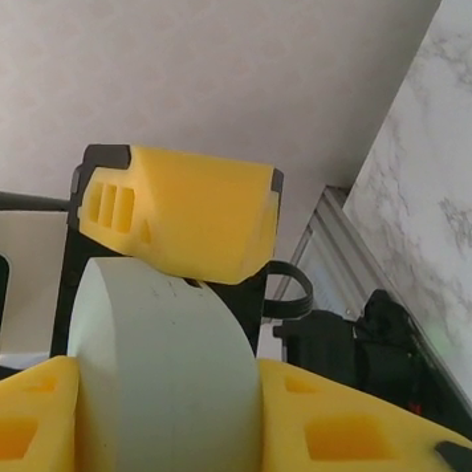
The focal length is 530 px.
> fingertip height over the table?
351 mm
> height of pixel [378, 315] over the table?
17 mm
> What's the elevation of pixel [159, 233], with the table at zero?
356 mm
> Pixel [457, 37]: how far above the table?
0 mm
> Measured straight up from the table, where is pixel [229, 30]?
215 mm
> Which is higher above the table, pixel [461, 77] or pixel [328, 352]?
Pixel [328, 352]
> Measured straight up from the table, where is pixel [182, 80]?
255 mm
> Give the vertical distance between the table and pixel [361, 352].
71 mm
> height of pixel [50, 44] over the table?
427 mm
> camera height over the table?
375 mm
